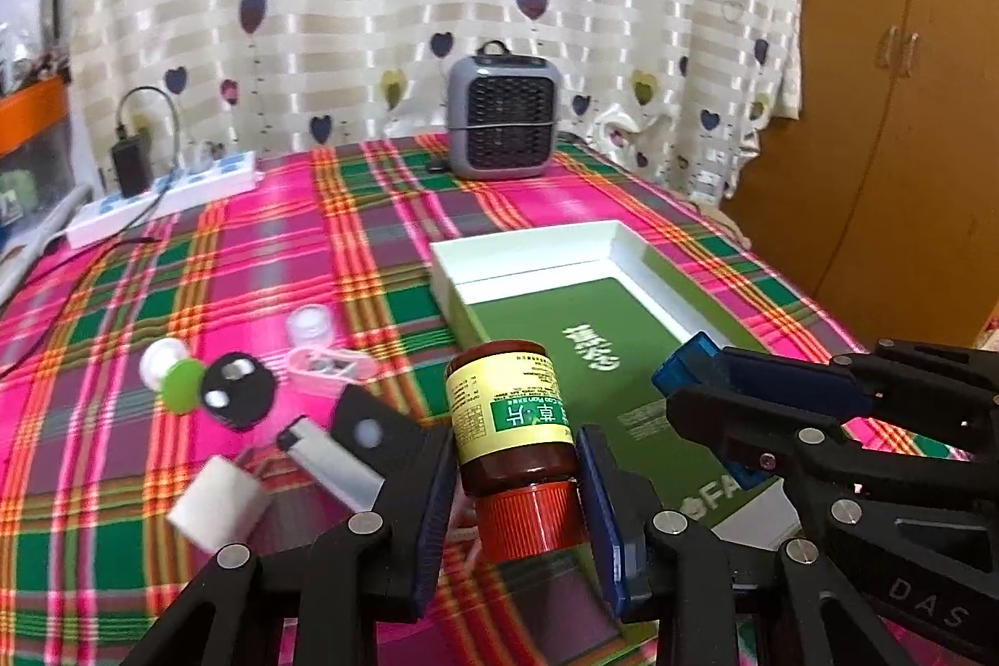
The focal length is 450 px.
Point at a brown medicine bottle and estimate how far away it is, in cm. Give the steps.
Position in the image: (515, 439)
Edge pixels: (459, 460), (571, 434)
Size in pixels = √((571 - 459)² + (460 - 434)²) = 115 px
Physical size ≈ 2.9 cm
Distance from the camera = focal length × physical size / size in pixels = 450 × 2.9 / 115 = 11.3 cm
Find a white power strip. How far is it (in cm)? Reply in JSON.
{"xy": [233, 175], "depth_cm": 39.4}
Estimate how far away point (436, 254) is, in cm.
26.3
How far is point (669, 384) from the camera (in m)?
0.13
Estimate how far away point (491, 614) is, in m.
0.15
